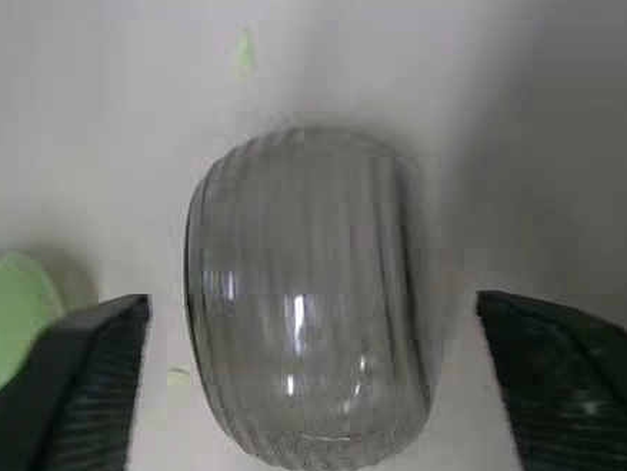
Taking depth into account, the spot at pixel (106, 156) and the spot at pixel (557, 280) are 9.7cm apart.
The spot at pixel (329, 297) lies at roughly 9.2cm from the camera.
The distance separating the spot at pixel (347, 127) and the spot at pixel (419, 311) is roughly 3.8cm.
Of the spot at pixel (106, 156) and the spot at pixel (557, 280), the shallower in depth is the spot at pixel (557, 280).
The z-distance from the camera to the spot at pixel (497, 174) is 10.3cm.
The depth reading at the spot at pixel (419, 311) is 10.0cm.
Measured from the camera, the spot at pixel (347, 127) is 11.0cm away.
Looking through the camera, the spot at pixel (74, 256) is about 12.7cm away.
